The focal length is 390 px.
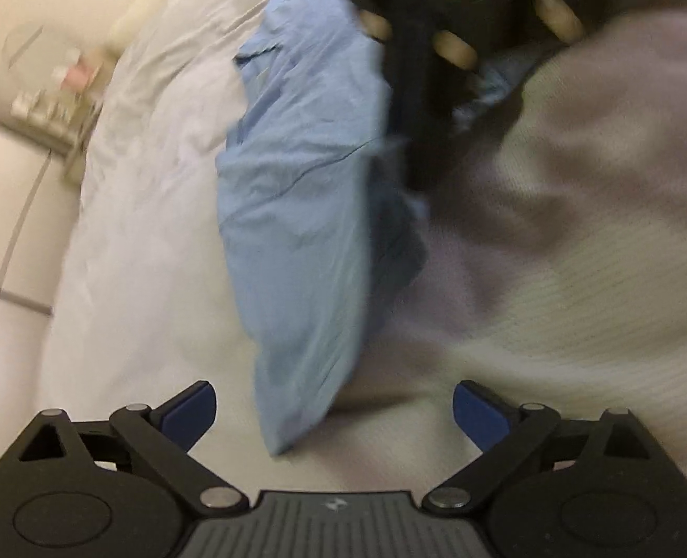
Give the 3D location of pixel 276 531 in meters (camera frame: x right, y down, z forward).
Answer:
(-0.010, 0.037, 0.048)

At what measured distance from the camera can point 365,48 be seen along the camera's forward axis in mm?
255

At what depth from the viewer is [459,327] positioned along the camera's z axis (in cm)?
13.1

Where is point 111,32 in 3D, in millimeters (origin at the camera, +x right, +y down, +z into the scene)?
(-964, -1059, 1170)

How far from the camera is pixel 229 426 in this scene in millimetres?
190

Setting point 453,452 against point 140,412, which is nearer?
point 140,412

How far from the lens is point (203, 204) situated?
0.315 metres

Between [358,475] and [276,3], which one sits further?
[276,3]

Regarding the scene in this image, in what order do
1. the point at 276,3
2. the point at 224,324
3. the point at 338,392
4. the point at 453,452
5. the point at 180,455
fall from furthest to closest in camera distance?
the point at 276,3 > the point at 224,324 > the point at 338,392 > the point at 453,452 > the point at 180,455

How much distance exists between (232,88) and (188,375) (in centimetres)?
33.3

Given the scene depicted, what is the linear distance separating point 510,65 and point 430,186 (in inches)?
2.83

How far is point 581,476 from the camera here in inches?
2.13

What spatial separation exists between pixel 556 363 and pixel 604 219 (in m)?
0.051

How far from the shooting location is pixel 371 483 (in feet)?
0.423

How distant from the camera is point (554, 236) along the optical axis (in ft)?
0.387

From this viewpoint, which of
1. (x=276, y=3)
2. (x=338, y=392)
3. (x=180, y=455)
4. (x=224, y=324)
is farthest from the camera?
(x=276, y=3)

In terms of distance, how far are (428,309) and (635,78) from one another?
13.2 cm

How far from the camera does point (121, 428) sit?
0.074m

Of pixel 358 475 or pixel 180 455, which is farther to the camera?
pixel 358 475

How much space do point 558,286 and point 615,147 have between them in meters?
0.058

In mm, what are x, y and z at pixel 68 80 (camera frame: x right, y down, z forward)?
(-1236, -926, 1260)

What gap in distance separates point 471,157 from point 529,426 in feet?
0.370

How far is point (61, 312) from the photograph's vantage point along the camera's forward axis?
62.9 cm
